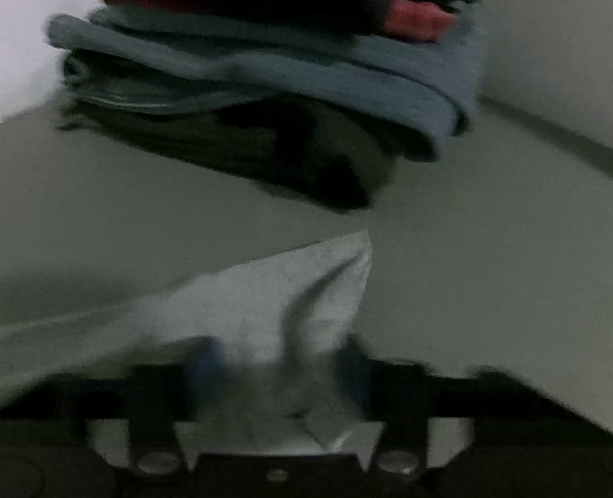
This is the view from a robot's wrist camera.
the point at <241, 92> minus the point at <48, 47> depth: -21.6 cm
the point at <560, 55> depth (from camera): 32.2 cm
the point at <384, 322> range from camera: 16.8 cm
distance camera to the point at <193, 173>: 27.1 cm
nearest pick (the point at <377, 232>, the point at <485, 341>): the point at <485, 341>
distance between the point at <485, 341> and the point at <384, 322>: 4.5 cm
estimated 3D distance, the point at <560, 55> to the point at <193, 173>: 37.2 cm
